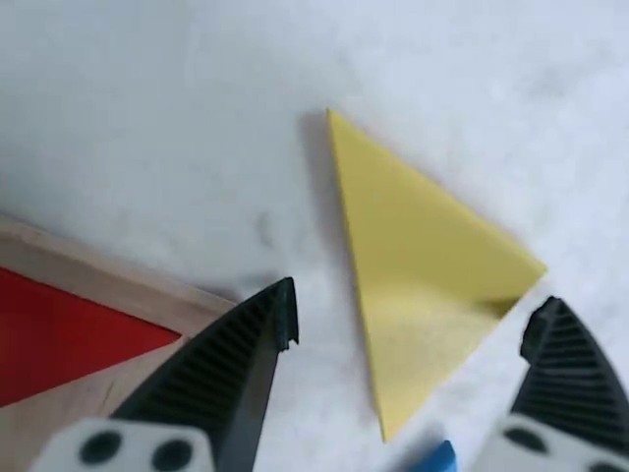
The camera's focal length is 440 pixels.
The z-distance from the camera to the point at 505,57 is 4 in.
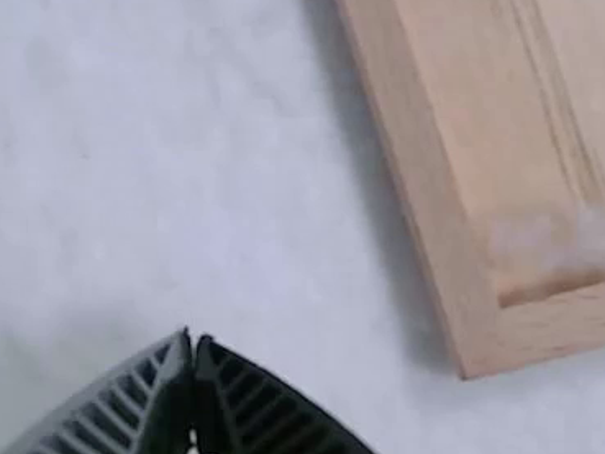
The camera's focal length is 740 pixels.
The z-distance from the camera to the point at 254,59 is 6 in.
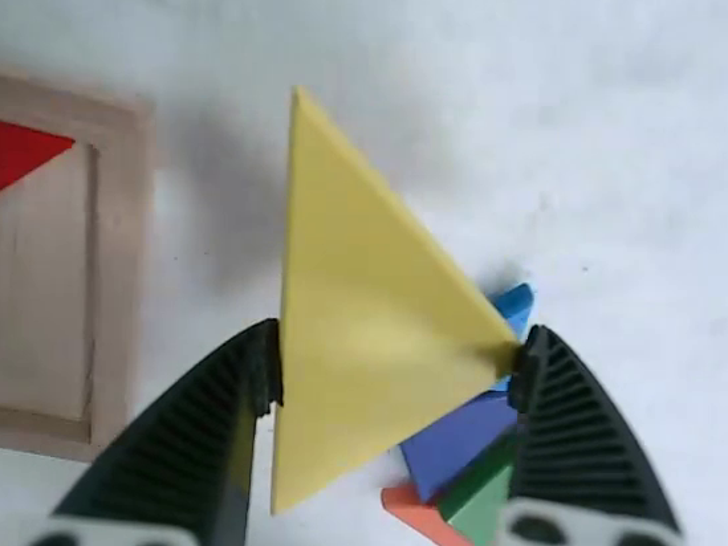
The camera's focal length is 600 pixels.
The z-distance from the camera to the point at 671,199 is 5 in.
